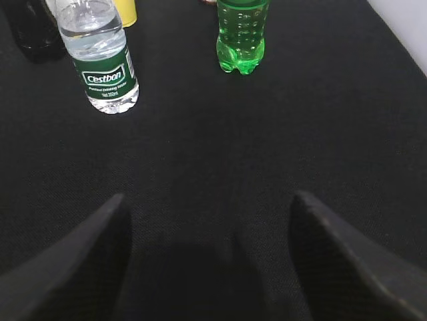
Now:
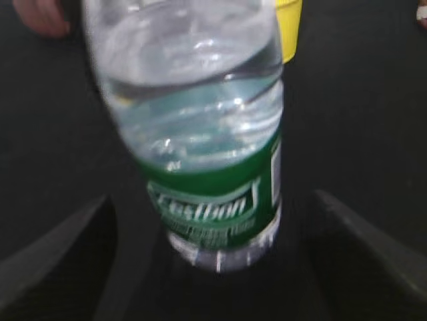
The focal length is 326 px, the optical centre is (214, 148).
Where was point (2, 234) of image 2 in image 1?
[11, 122]
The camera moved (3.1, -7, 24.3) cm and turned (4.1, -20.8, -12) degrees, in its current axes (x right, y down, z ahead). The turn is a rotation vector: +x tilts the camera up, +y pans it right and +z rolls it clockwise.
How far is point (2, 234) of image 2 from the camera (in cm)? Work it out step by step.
Same point in image 1: (11, 122)
Lens distortion: small
Corrected for the turn = (11, 122) rotated by (-4.1, 20.8, 12) degrees = (156, 123)
Parallax in x = 156 - 2 = 154 px
Pixels from centre = 156 - 214 = -58 px
Depth = (focal length × move right - pixels from centre × move ahead) / parallax = (326 × 3.1 - (-58) × 24.3) / 154 = (1010.6 - (-1409.4)) / 154 = 2420 / 154 = 15.7 cm
